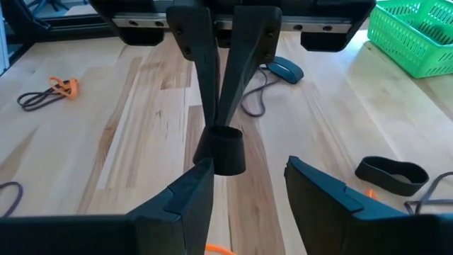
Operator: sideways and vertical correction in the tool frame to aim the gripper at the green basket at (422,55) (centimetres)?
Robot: It's 23.8 centimeters to the right and 3.9 centimeters up.
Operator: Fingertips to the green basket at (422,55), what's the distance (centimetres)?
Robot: 32.4 centimeters in a straight line.
